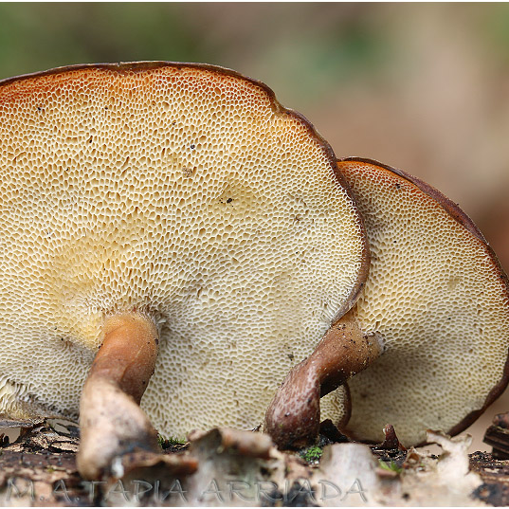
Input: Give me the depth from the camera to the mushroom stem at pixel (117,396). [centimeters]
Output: Close to 7.4 centimeters.
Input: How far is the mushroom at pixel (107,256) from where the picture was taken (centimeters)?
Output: The camera is 8.4 centimeters from the mushroom at pixel (107,256).
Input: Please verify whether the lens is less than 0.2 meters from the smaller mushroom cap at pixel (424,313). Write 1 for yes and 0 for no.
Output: 1
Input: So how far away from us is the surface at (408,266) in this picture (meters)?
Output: Maybe 0.087 meters.
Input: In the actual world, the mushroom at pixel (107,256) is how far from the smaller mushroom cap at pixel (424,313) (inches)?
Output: I'd say 1.2 inches.
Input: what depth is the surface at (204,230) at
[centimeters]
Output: Estimated at 8.4 centimeters.
